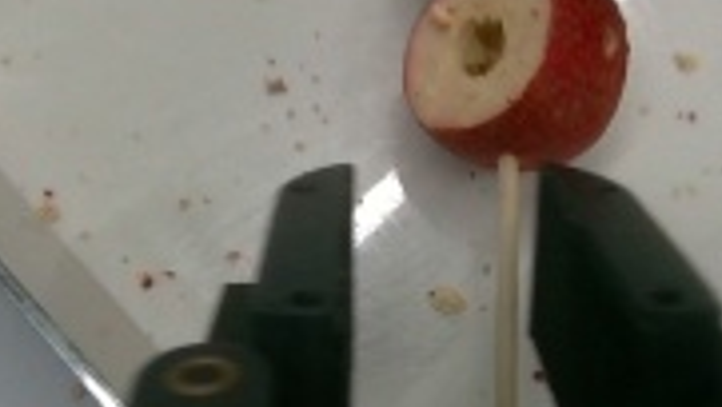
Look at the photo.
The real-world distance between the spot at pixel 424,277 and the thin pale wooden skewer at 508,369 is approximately 0.7 inches.
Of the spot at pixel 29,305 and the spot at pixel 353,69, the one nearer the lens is the spot at pixel 29,305.
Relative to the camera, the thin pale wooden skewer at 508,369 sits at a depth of 4.9 inches.
